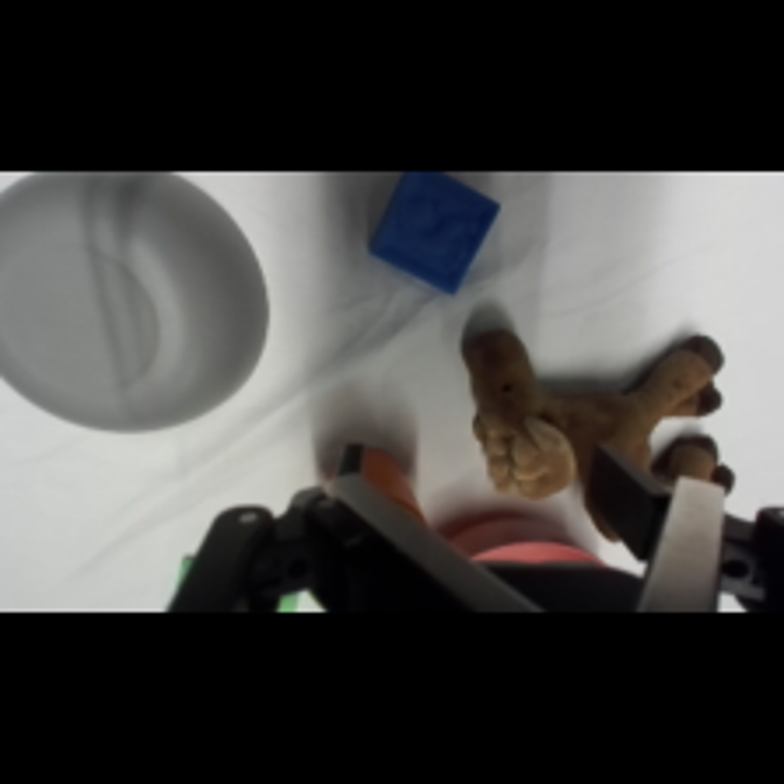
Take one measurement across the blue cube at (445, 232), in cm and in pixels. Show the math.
Physical span ≈ 5.7 cm
Edge pixels: (388, 204), (479, 250)
Span in the image = √((479 - 388)² + (250 - 204)²) = 102 px
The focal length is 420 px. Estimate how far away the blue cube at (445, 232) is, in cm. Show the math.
Distance = focal length × physical span / span in the image = 420 × 5.7 / 102 = 23.5 cm
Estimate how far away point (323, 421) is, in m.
0.324
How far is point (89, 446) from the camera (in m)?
0.318
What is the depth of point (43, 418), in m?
0.309
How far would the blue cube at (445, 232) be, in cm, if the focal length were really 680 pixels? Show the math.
Distance = focal length × physical span / span in the image = 680 × 5.7 / 102 = 38.0 cm
